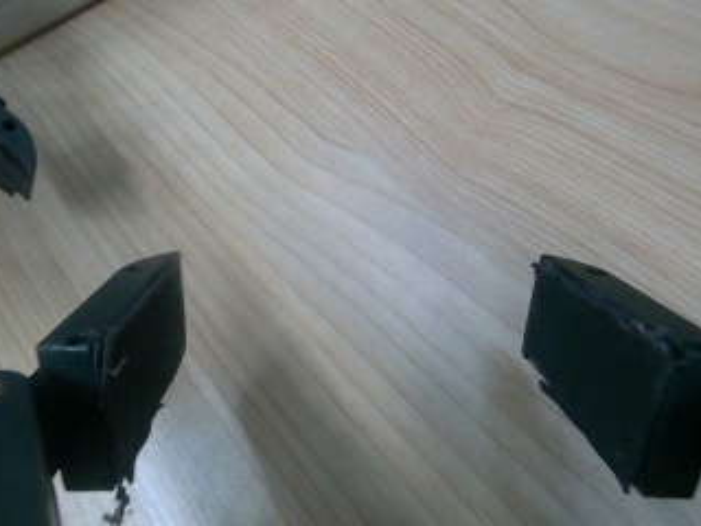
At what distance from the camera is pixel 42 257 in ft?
0.457

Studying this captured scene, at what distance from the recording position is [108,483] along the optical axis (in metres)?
0.056

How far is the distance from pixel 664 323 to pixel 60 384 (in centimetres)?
8.2

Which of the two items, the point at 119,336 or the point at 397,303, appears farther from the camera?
the point at 397,303

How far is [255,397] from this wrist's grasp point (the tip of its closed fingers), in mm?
35

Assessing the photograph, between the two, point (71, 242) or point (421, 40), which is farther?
point (421, 40)

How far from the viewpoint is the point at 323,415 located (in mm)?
113

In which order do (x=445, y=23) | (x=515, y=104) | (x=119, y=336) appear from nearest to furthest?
(x=119, y=336) < (x=515, y=104) < (x=445, y=23)

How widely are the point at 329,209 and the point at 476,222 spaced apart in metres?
0.042

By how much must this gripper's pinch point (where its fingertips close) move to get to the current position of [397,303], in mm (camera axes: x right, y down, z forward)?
(13, 4, 13)

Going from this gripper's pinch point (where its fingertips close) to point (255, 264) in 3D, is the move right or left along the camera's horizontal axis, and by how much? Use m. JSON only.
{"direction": "left", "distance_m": 0.026}

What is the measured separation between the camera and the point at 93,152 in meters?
0.160

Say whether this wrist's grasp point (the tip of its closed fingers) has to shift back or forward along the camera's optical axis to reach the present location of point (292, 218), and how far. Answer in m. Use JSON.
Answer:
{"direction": "forward", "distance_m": 0.028}

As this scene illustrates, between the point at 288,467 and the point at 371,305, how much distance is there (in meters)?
0.044

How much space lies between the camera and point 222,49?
0.601 ft

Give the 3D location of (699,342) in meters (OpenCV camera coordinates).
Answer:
(0.047, 0.011, 0.069)

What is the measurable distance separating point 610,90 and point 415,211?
3.03 inches

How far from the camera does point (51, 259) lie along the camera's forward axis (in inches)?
5.46

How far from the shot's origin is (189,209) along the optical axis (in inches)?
5.71

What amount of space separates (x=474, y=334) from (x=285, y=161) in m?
0.079

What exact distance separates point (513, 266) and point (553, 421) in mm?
40

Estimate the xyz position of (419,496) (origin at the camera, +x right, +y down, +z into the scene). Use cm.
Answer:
(1.4, 5.0, 10.3)

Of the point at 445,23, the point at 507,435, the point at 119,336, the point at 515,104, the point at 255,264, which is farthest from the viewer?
the point at 445,23

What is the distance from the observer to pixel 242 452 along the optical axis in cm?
10.9

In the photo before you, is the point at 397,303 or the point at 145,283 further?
the point at 397,303

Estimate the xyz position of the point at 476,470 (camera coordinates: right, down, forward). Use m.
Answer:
(0.027, 0.045, 0.105)

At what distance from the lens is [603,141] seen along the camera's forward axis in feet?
0.485
